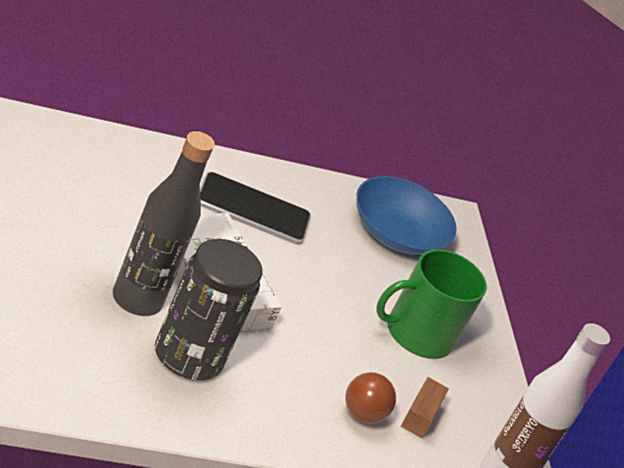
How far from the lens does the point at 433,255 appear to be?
194.3cm

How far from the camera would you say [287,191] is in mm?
2090

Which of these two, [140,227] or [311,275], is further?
[311,275]

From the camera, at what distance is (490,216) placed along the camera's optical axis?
11.305 ft

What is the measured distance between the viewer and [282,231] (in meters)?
2.010

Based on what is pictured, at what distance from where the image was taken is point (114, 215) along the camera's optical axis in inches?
76.09

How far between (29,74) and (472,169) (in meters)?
0.976

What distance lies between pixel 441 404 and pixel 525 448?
0.396ft

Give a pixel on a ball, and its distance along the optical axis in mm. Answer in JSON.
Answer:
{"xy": [370, 398], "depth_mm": 1781}

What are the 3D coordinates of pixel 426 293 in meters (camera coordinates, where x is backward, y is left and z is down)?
(-1.891, -0.132, 0.069)

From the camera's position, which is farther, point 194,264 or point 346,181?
point 346,181

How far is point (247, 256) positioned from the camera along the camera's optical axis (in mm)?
1727

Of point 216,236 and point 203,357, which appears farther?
point 216,236

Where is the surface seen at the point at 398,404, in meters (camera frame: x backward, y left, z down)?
(-1.862, -0.098, 0.193)

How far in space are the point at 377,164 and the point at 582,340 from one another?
1774mm

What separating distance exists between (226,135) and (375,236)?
1322mm

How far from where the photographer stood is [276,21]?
3728 millimetres

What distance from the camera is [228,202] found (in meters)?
2.016

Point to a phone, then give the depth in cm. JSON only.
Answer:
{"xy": [254, 208], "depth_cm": 202.6}
